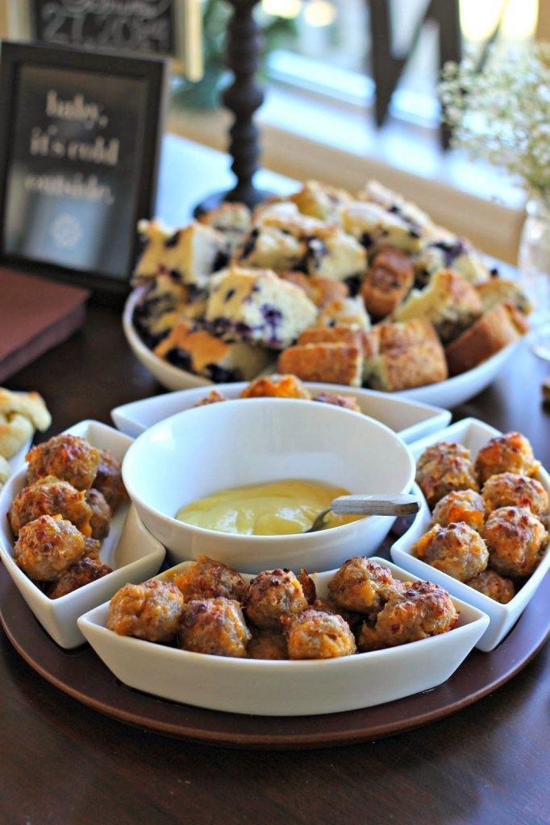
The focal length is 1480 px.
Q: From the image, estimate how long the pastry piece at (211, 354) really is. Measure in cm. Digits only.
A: 7.7
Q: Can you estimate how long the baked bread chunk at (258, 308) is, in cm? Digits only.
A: 7.6
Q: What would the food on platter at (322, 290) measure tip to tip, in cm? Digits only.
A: 29.0
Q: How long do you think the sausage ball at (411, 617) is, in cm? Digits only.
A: 5.4
